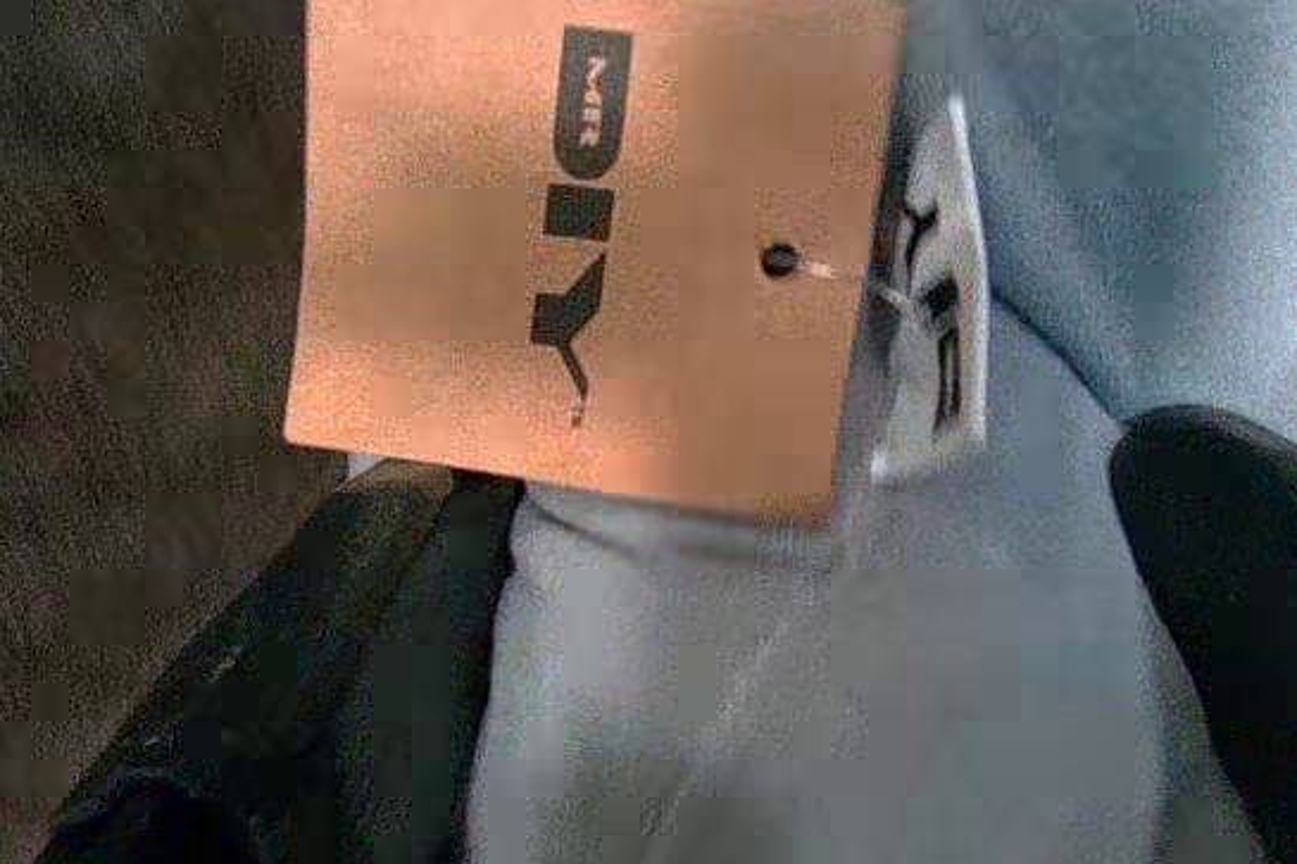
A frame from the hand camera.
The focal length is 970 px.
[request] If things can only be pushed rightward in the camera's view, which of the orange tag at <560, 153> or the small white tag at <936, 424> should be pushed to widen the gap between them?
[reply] The small white tag.
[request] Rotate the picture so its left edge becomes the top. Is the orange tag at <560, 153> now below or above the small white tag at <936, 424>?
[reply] Above.
